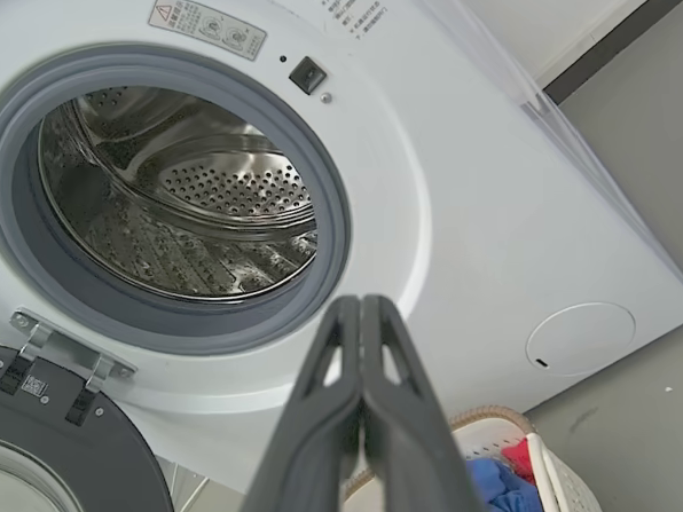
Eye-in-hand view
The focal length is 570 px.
Is it point (259,357) or point (359,211) that's closer to the camera? Tell me briefly. Going with point (359,211).
What is the Euclidean distance between point (410,206) and point (259,357)? Roughly is fine. Tell me briefly. Somewhere around 260 millimeters.
Estimate, in the real 3D scene, the distance from point (163,124) to point (359,211). Roughly is fine. Tell me briefly. That's roughly 491 millimeters.
Give the depth of point (163,124) relative to the camera. Roughly is fine. Tell me briefly. Point (163,124) sits about 887 millimeters away.
How far off is point (103,194) from whoever took this picture? Roughly is fine. Tell me briefly. Somewhere near 854 millimeters.
What is the Euclidean distance between point (103,194) and point (170,203)? Roughly is fine. Tell me briefly. Looks like 132 millimeters.
Work out whether point (60,506) or point (170,203) is the more distant one. Tell me briefly. Point (170,203).
Determine whether point (410,206) is located at a distance greater than 290 millimeters from the camera. Reply YES or NO. YES.
